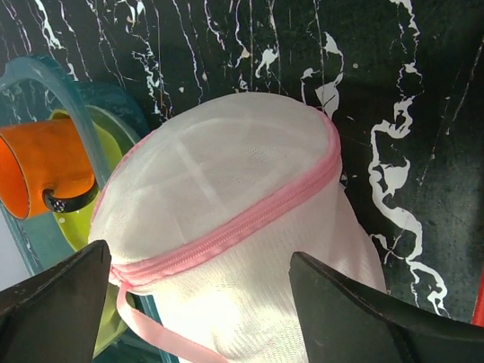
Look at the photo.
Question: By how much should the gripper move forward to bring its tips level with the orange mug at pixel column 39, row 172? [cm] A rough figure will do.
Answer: 14cm

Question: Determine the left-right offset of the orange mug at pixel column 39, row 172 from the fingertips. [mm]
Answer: 138mm left

